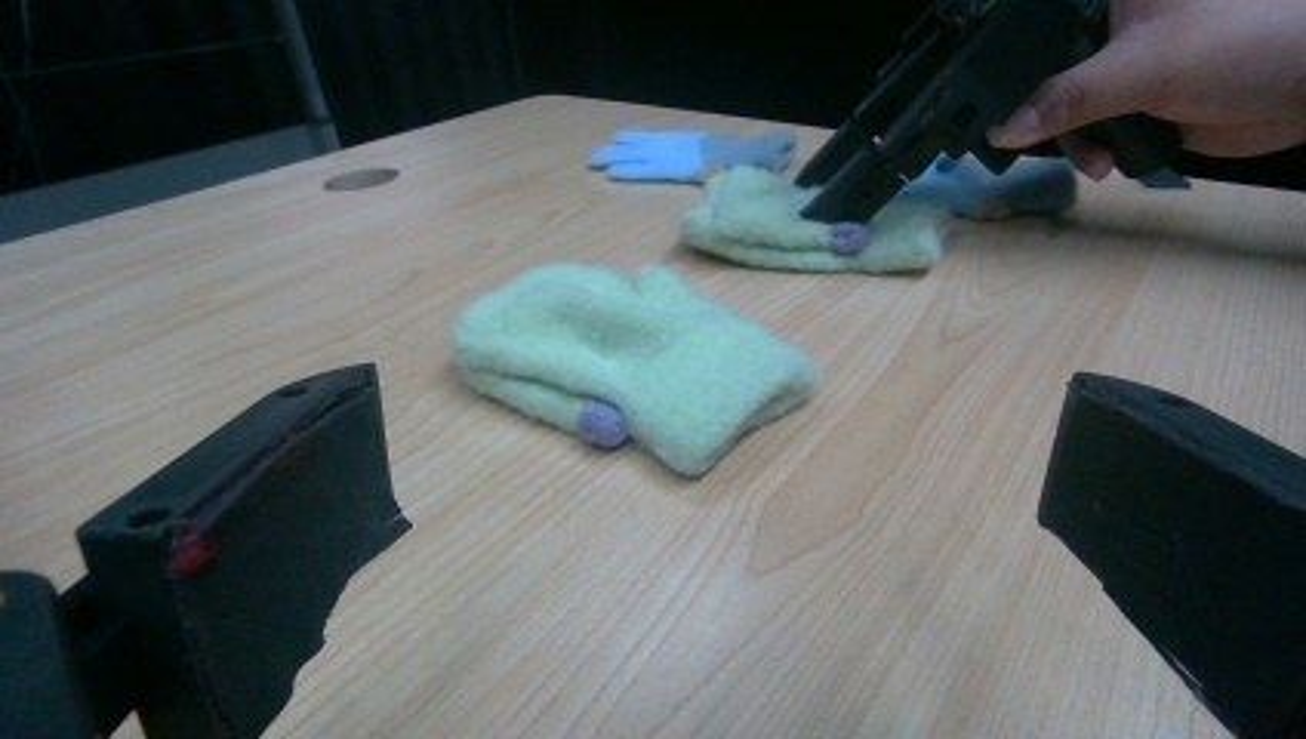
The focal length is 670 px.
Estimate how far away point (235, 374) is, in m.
0.25
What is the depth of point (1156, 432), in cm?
7.2
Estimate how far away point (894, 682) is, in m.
0.14
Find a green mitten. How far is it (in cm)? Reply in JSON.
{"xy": [617, 358], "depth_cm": 21.1}
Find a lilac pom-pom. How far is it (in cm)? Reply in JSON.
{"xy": [602, 423], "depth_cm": 19.8}
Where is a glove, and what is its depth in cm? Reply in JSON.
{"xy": [645, 155], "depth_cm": 42.9}
